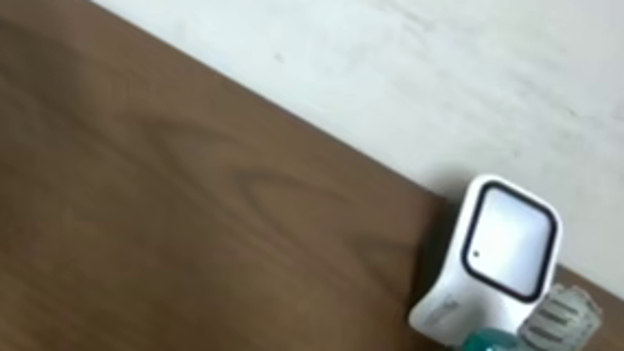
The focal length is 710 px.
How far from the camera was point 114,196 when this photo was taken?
20.38 inches

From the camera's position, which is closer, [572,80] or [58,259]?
[58,259]

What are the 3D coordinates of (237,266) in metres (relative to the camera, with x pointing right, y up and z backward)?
(-0.058, -0.069, -0.534)

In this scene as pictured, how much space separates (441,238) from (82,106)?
0.308 meters

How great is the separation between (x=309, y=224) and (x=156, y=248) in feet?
0.452

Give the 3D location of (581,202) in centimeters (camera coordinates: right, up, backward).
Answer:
(23.2, -2.5, -65.5)

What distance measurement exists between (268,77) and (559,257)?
12.78 inches

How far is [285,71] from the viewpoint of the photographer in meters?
0.634

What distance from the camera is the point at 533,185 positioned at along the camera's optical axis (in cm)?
65.4

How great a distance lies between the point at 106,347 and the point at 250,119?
255 mm

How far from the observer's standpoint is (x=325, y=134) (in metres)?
0.662

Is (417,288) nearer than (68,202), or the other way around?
(68,202)

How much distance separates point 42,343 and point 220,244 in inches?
6.11

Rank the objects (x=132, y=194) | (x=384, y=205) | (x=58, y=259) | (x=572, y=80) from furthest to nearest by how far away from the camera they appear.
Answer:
1. (x=384, y=205)
2. (x=572, y=80)
3. (x=132, y=194)
4. (x=58, y=259)

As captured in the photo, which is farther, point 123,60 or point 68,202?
point 123,60

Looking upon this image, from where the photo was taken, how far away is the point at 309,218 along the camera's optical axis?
596 mm

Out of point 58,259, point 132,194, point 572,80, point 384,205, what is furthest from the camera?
point 384,205

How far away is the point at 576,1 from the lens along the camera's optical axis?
535mm

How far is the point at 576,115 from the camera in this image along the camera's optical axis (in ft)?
1.962

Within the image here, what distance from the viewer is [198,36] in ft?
2.064

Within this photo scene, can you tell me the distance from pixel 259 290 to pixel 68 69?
0.239m

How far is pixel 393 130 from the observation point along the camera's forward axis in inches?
25.57

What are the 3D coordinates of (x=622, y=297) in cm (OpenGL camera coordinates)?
(29.5, -11.8, -72.0)
